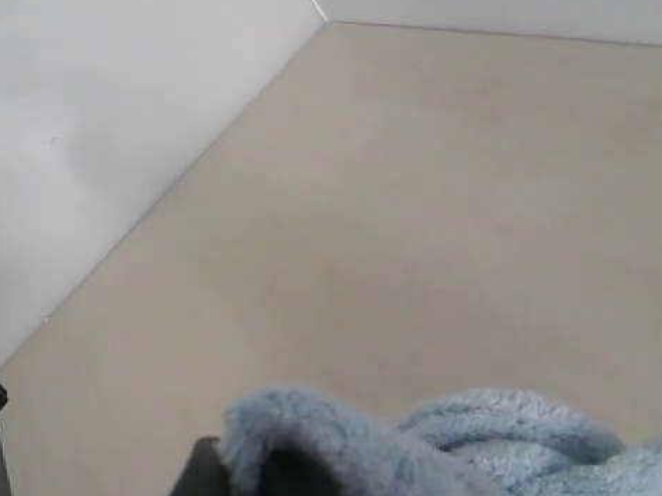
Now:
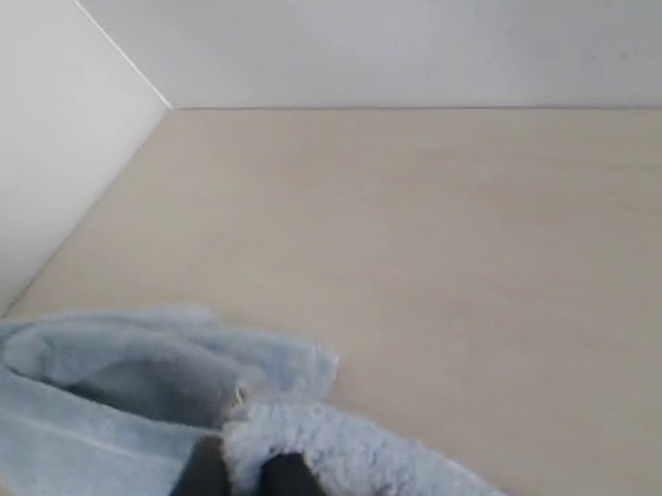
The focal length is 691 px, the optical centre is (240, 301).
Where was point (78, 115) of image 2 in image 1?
[229, 24]
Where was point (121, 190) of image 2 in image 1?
[264, 109]
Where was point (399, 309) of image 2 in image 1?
[599, 286]
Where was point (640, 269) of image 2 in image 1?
out of view
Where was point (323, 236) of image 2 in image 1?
[505, 188]
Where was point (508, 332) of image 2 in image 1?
out of view
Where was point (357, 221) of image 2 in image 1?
[550, 174]
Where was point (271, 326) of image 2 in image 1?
[433, 283]
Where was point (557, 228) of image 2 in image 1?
out of view
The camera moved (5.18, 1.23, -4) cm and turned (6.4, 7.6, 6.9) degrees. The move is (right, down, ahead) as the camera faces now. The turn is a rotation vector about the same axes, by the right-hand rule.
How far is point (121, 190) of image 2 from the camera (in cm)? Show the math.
Same point in image 1: (264, 109)
Lens distortion: small
With the camera's turn undone = (264, 109) rotated by (-6.4, -7.6, -6.9) degrees = (154, 193)
Shift in x = 154 − 121 = 33 px
Pixels from centre = 154 − 240 = -86 px
Depth = (focal length × move right − pixels from centre × move ahead) / shift = (691 × 5.18 − (-86) × (-4)) / 33 = (3579.38 − 344) / 33 = 3235.38 / 33 = 98.0 cm
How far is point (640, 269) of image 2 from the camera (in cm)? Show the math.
Same point in image 1: out of view, so can't triangulate
Depth by eye ≈ 42.4 cm
